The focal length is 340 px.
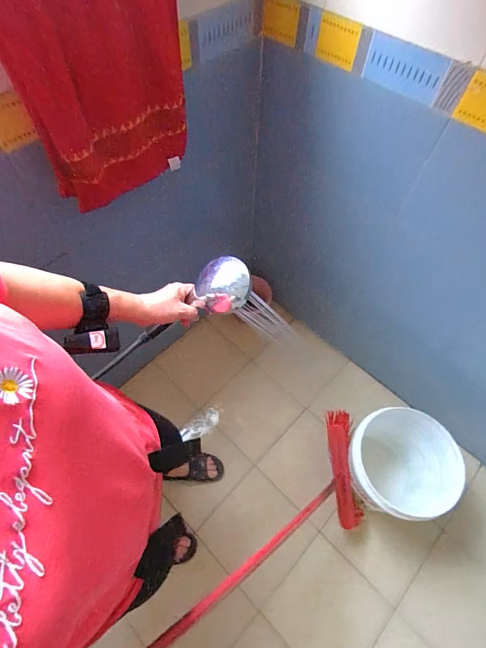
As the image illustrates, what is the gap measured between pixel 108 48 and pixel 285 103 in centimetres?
51.6

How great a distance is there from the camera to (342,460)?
1.06m

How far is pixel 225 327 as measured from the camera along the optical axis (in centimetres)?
148.7

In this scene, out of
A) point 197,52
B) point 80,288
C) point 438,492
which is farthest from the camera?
point 438,492

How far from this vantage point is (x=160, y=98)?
61.7 cm

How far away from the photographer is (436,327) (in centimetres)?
117.8

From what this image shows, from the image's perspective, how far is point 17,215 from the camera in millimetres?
637

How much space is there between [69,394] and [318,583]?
3.895 ft

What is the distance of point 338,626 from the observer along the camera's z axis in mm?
1016

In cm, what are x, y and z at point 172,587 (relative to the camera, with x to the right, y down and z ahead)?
(-21.7, 81.2, 102.9)

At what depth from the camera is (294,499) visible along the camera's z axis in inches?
46.25

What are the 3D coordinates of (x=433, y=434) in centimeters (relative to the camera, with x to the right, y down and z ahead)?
(57.6, 33.7, 103.4)

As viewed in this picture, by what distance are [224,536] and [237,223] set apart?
3.585ft

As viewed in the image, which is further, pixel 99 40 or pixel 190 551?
pixel 190 551

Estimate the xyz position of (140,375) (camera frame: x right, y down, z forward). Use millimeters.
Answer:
(-425, 215, 1404)

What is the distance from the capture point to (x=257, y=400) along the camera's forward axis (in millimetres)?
1391

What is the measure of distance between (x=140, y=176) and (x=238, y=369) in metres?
0.91

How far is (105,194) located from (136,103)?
17.5 centimetres

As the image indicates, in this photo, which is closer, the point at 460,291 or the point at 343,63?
the point at 343,63

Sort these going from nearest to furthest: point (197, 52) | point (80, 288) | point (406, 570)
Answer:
point (80, 288) → point (197, 52) → point (406, 570)

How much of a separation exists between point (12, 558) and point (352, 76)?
943 millimetres

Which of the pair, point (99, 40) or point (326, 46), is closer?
point (99, 40)

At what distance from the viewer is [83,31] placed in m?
0.48
